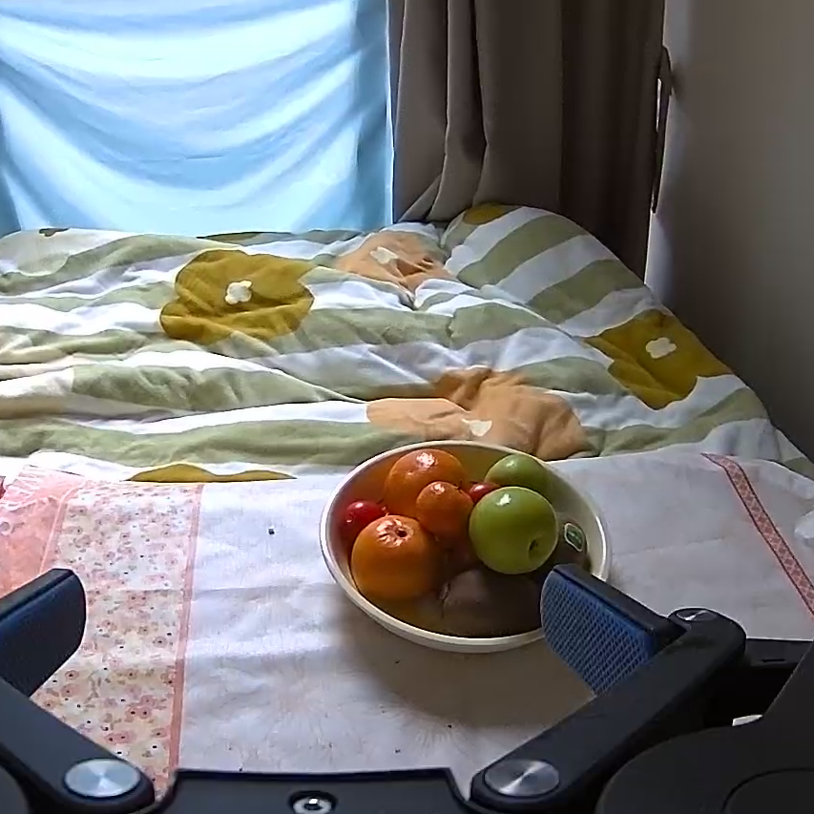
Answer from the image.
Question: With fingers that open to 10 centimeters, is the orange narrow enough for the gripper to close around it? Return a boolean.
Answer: True

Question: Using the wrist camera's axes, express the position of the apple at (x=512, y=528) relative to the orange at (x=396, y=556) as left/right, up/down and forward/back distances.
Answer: Right by 6.6 centimeters / up by 2.1 centimeters / back by 3.0 centimeters.

